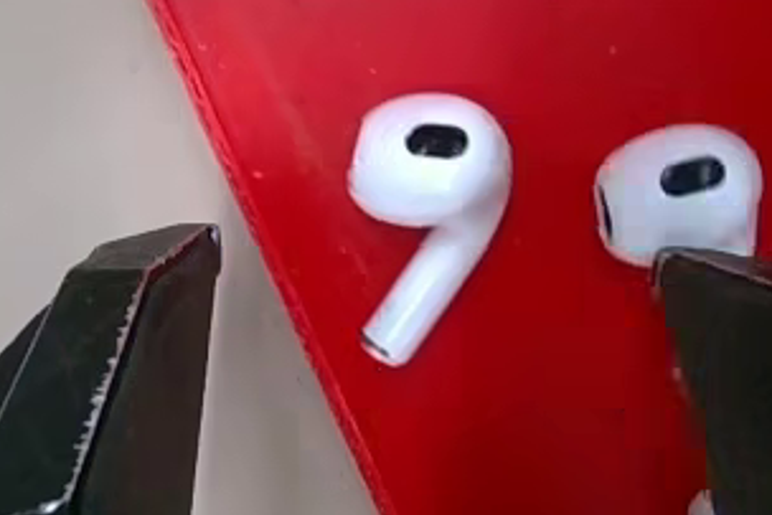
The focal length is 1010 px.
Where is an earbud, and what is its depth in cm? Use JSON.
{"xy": [427, 156], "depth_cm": 10.8}
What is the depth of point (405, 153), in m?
0.107
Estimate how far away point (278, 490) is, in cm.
11.8
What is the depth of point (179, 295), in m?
0.089
